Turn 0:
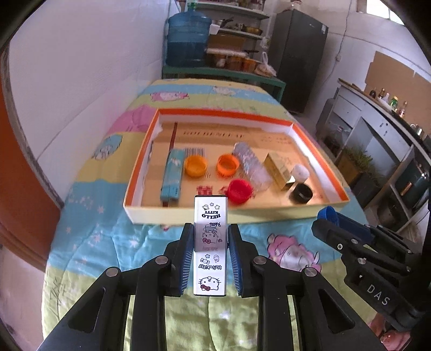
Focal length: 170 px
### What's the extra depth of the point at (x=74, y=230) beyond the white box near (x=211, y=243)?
Around 2.7 cm, I think.

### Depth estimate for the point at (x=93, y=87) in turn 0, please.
The camera is 20.1 cm from the point at (x=93, y=87) in turn 0.

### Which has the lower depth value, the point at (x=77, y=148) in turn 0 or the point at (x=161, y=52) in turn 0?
I'd say the point at (x=77, y=148) in turn 0.

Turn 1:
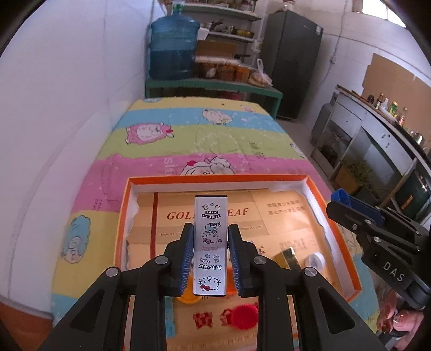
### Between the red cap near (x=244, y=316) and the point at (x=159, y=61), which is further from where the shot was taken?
Farther: the point at (x=159, y=61)

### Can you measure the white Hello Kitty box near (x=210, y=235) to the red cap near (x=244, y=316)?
That's roughly 10.8 cm.

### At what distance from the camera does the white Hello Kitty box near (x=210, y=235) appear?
Close to 11.6 cm.

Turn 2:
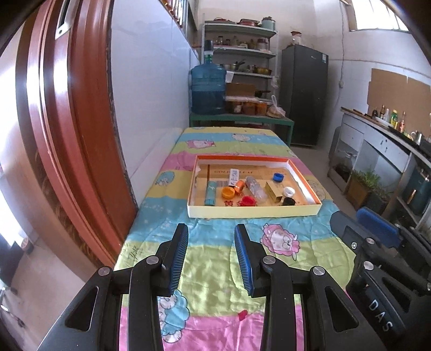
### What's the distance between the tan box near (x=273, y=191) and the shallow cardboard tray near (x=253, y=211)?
Approximately 9.5 cm.

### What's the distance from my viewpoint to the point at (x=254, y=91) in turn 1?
It's about 83.4 cm away.

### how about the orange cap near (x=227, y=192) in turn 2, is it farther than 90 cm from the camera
No.

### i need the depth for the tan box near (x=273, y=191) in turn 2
Estimated at 37.9 cm.

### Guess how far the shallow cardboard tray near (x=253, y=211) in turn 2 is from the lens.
Somewhere near 32.1 cm.

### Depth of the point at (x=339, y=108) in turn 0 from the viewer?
It's about 101.8 cm away.

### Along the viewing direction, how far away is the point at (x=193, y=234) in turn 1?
Approximately 11.5 cm.

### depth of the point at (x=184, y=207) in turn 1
It's 22.7 cm away.

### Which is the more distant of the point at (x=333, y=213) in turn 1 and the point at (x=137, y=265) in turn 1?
The point at (x=137, y=265) in turn 1 is the more distant one.

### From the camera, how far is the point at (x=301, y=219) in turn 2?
Estimated at 32.6 cm.

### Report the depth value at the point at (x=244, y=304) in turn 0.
It's about 12.5 cm away.

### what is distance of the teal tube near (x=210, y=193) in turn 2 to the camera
37.5 cm or so.

